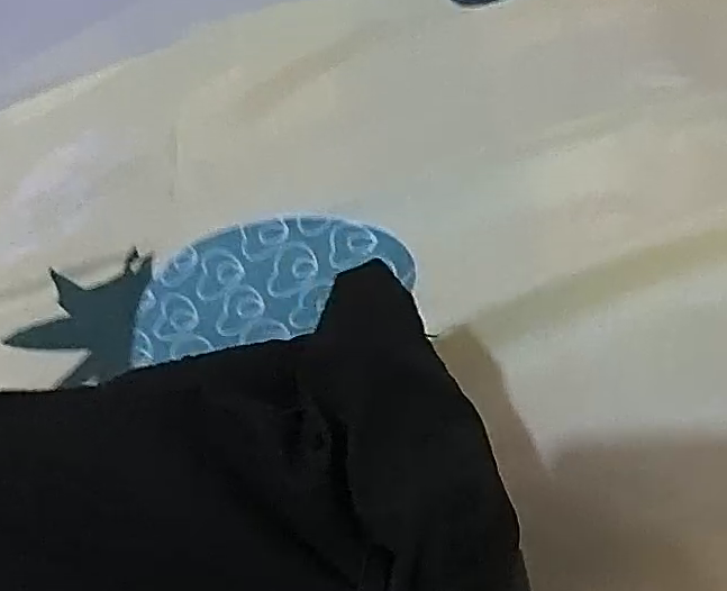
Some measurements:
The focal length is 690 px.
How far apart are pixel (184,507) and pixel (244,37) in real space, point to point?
Around 30.1 centimetres.

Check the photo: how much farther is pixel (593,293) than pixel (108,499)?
Around 4.3 centimetres.

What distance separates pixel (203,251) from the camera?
Around 26.1 centimetres.

